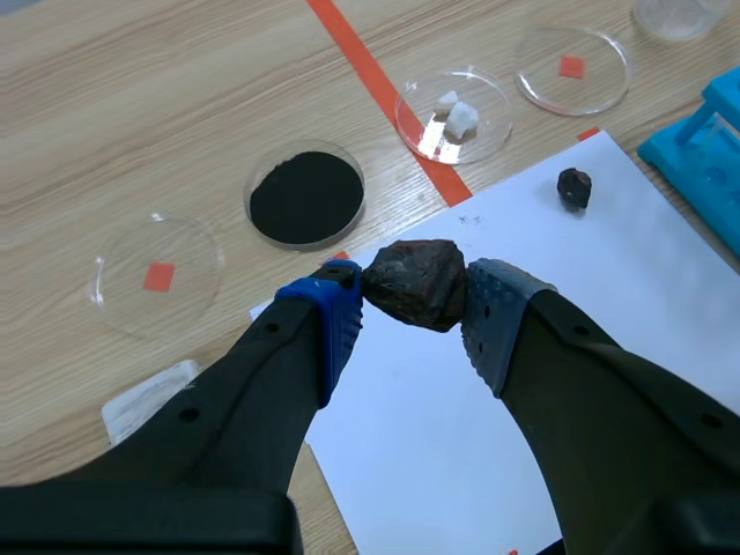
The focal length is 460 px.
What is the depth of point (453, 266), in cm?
14.0
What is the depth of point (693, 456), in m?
0.068
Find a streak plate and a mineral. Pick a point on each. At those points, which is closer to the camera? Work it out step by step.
Streak plate: at (145, 399), depth ~ 27.8 cm
Mineral: at (415, 281), depth ~ 13.5 cm
Compare the depths: 13.5 < 27.8
Answer: mineral
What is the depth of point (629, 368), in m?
0.085
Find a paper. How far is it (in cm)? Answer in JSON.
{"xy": [405, 434], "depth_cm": 27.3}
